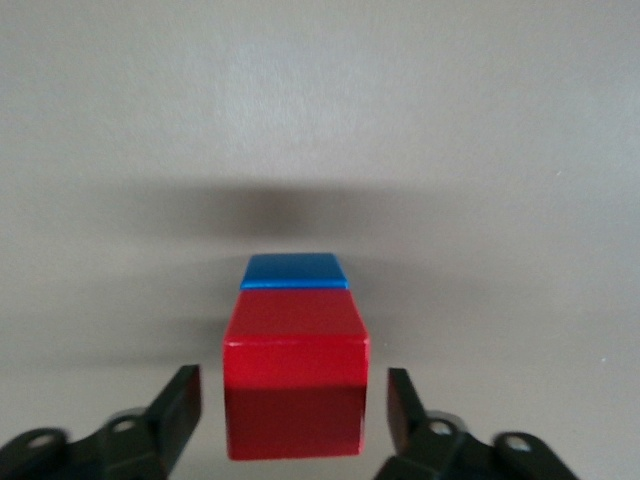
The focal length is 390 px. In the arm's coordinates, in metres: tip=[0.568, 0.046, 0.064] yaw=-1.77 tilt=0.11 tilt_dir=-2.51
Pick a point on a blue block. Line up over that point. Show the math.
Blue block: at (272, 270)
Spot straight below the gripper: (297, 382)
Gap right in the image ~ -0.010 m
Gap up in the image ~ 0.039 m
Image right, in the arm's axes = (cos(yaw), sin(yaw)) = (cos(-1.77), sin(-1.77)) = (-0.198, -0.980)
Image up, in the arm's axes = (-sin(yaw), cos(yaw)) = (0.980, -0.198)
Move = gap right * image right + gap up * image up = -0.010 * (-0.198, -0.980) + 0.039 * (0.980, -0.198) = (0.040, 0.002) m
New position = tip + move = (0.568, 0.046) + (0.040, 0.002) = (0.608, 0.048) m
Distance to move = sqrt(0.040**2 + 0.002**2) = 0.040 m
Already lined up (within 0.02 m)? 0.040 >= 0.02, so no
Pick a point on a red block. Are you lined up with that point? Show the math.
Red block: at (296, 344)
Spot straight below the gripper: (297, 382)
Gap right in the image ~ 0.000 m
Gap up in the image ~ 0.032 m
Image right, in the arm's axes = (cos(yaw), sin(yaw)) = (cos(-1.77), sin(-1.77)) = (-0.198, -0.980)
Image up, in the arm's axes = (-sin(yaw), cos(yaw)) = (0.980, -0.198)
Move = gap right * image right + gap up * image up = 0.000 * (-0.198, -0.980) + 0.032 * (0.980, -0.198) = (0.031, -0.006) m
New position = tip + move = (0.568, 0.046) + (0.031, -0.006) = (0.599, 0.040) m
Distance to move = sqrt(0.031**2 + (-0.006)**2) = 0.032 m
Lined up (within 0.02 m)? 0.032 >= 0.02, so no
